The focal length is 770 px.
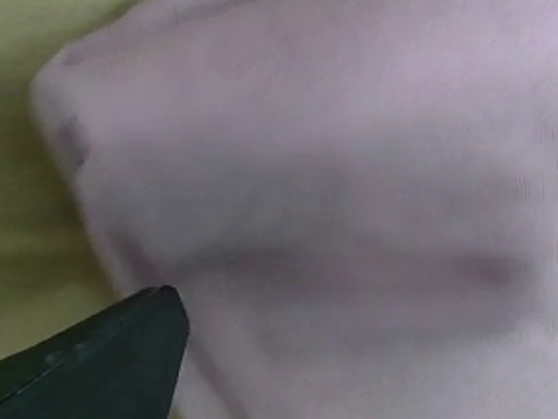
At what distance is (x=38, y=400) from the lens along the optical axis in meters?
0.10

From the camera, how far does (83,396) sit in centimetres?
11.3

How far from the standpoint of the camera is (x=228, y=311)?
162 millimetres

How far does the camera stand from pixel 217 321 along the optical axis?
0.16m

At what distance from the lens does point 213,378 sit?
0.17 m

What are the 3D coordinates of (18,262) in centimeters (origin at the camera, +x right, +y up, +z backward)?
(-5.2, -1.1, -16.8)

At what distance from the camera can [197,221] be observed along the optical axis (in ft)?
0.51

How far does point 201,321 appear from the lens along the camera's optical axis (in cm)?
16.2

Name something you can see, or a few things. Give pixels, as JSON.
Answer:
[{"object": "shirt", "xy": [533, 187]}]

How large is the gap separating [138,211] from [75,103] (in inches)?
0.90

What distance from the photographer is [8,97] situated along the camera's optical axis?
0.16 metres

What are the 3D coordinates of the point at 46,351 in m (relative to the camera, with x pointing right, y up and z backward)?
(-0.032, -0.020, -0.115)
